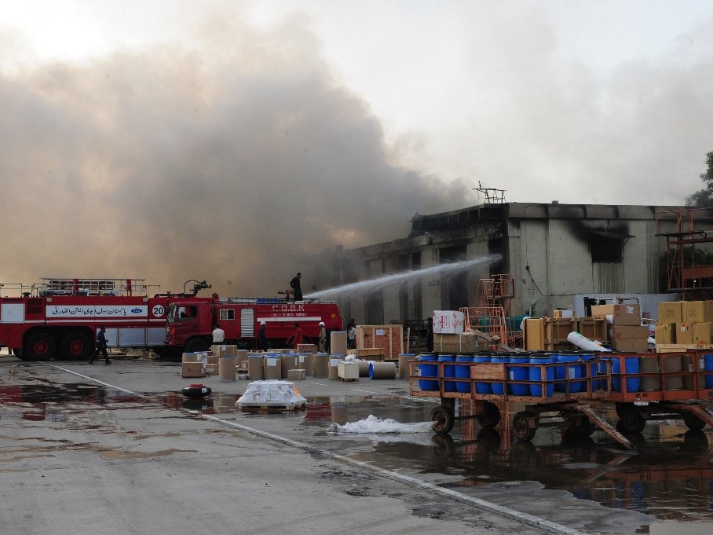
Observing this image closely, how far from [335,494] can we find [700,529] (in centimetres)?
347

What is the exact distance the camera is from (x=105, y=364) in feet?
104

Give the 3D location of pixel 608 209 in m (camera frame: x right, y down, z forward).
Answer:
(11.79, -2.72, 38.67)

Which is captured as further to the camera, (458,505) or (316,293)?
(316,293)

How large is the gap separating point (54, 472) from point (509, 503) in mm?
5206

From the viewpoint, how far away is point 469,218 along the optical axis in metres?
39.1

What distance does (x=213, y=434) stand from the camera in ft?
42.4

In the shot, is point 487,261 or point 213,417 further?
point 487,261

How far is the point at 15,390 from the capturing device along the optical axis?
2055cm

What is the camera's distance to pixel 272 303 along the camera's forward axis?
36132 mm

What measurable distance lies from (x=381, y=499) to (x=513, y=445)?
379 centimetres

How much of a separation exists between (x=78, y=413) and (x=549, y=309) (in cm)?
2596

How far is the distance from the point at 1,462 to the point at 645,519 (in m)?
7.52

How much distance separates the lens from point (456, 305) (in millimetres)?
40847

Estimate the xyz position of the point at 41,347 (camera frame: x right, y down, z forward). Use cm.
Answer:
(-1288, 327, 3357)

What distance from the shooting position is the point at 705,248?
137ft

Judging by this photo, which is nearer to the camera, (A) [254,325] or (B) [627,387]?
(B) [627,387]

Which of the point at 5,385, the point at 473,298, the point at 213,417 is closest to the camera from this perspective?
the point at 213,417

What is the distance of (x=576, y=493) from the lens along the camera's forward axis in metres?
8.47

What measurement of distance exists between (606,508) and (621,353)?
5.04 metres

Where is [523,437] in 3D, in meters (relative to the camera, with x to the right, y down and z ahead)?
(2.36, 2.42, 11.70)

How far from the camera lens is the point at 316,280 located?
53171 mm

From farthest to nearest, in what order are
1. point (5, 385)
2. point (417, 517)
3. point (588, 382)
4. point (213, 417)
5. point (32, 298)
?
1. point (32, 298)
2. point (5, 385)
3. point (213, 417)
4. point (588, 382)
5. point (417, 517)
